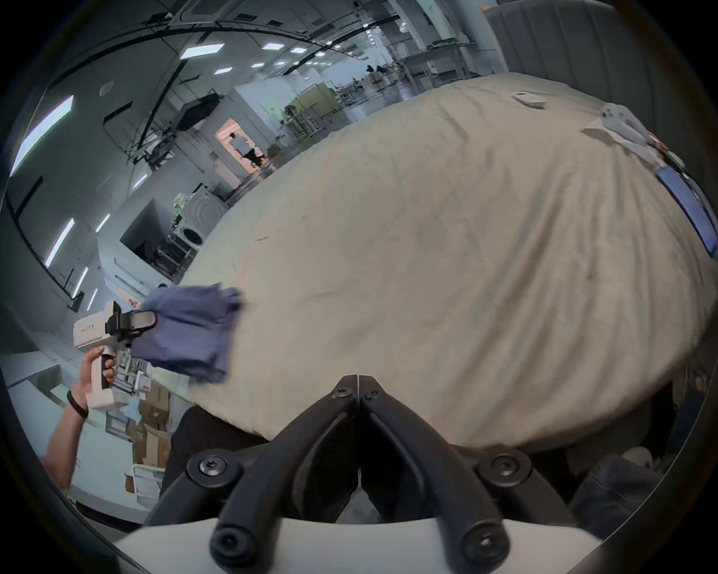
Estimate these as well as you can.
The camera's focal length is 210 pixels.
How far is pixel (336, 162) located from pixel (374, 205)? Use inches. Reply in plain English.

Just about 12.2 inches.

Out of pixel (408, 195) and pixel (463, 275), which is closer in? Reply in plain English.

Pretty sure it's pixel (463, 275).

Which is at less depth: pixel (336, 162) or pixel (304, 159)? Reply in plain English.

Going with pixel (336, 162).

Looking at this photo, is pixel (406, 354) farther from the camera than pixel (203, 254)? Return a boolean.

False

Could you tell me how far apart pixel (203, 254) and pixel (406, 354) really are? Use inches. Reply in plain English.

45.1 inches

